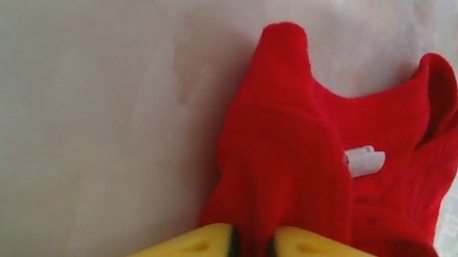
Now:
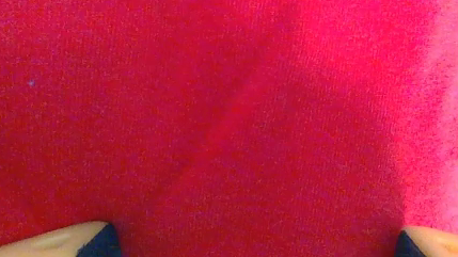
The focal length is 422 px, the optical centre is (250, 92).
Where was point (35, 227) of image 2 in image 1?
moved
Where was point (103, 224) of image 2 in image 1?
on the gripper
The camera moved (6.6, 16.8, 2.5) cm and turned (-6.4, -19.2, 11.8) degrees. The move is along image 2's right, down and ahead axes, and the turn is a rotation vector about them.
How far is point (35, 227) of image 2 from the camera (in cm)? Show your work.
Same point in image 1: it moved, so can't triangulate
Depth ≈ 8.3 cm
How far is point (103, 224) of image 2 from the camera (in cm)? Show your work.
Same point in image 1: it moves with the camera, so can't triangulate
Depth ≈ 9.0 cm
